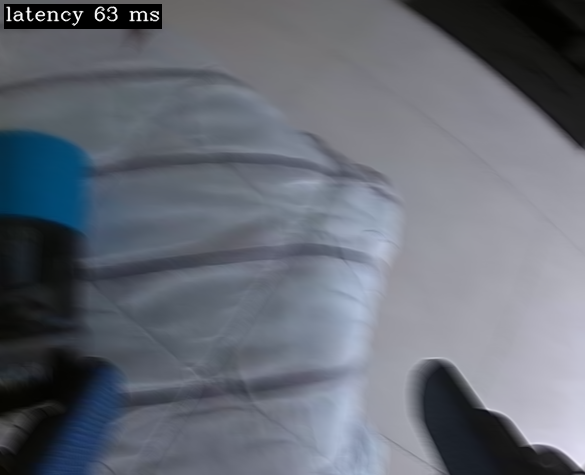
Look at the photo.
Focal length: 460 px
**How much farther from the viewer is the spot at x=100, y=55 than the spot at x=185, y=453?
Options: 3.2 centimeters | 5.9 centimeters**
5.9 centimeters

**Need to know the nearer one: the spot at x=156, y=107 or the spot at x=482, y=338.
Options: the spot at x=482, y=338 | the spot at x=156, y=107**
the spot at x=156, y=107

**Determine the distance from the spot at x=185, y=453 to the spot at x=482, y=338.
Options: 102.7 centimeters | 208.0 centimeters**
102.7 centimeters

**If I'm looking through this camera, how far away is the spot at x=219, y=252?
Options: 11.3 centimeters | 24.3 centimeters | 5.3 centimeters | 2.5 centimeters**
24.3 centimeters

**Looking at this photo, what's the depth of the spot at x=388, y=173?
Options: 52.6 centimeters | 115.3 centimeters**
115.3 centimeters

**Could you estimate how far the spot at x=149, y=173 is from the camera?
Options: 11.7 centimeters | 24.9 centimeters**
24.9 centimeters

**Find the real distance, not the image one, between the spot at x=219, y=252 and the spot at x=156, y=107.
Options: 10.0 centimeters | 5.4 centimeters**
10.0 centimeters

